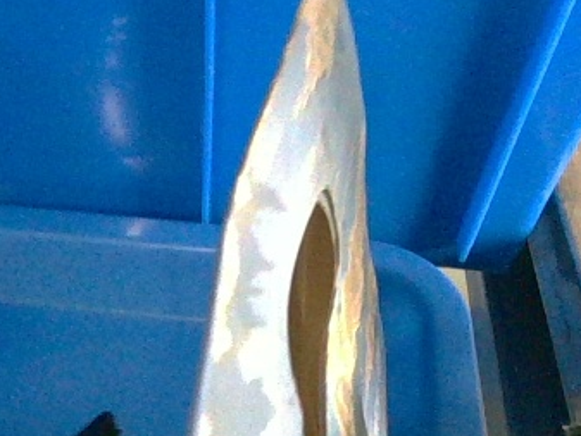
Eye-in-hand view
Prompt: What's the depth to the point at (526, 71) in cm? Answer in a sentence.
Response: That's 21 cm.

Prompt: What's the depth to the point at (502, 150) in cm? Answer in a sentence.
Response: That's 23 cm.

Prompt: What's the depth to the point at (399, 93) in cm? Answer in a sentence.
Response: That's 22 cm.

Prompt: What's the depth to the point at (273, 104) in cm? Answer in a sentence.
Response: That's 9 cm.

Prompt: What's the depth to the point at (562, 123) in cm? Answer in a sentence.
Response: That's 23 cm.

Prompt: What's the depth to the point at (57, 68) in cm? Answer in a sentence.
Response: That's 22 cm.

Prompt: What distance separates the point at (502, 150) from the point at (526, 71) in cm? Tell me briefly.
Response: Somewhere around 3 cm.

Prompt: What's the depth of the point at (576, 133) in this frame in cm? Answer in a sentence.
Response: I'd say 23 cm.

